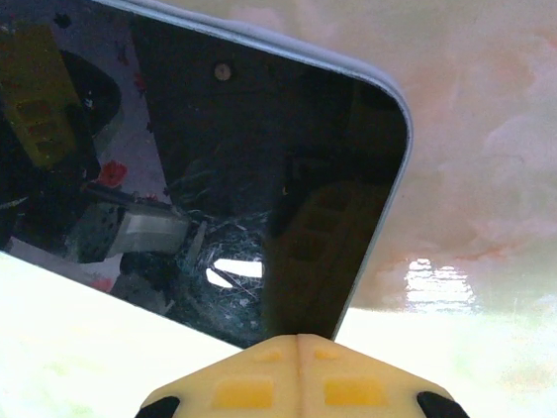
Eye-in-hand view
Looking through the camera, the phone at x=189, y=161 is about 94mm away.
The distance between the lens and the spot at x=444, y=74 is 77mm.
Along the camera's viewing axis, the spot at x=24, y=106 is 98mm out.
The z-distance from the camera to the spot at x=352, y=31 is 78mm.
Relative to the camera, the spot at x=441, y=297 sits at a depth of 95mm.
